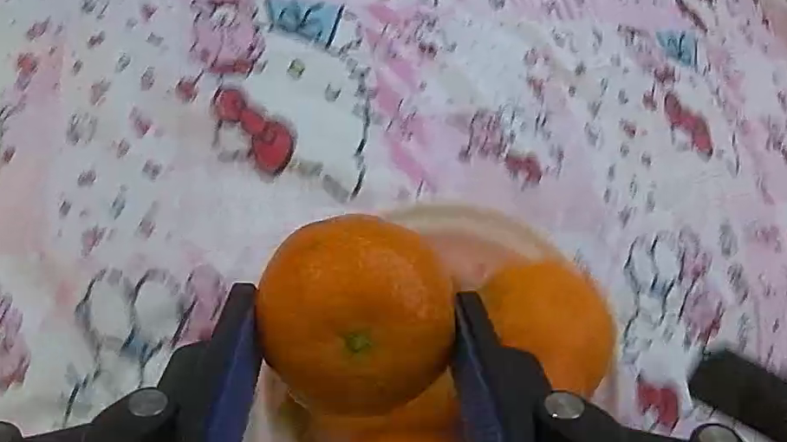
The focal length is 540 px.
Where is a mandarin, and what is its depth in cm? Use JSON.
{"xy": [357, 317], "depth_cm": 9.8}
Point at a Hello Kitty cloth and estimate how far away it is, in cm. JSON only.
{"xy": [222, 4], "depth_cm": 31.9}
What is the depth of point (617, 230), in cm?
32.6
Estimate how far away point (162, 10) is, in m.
0.304
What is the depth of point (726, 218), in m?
0.340
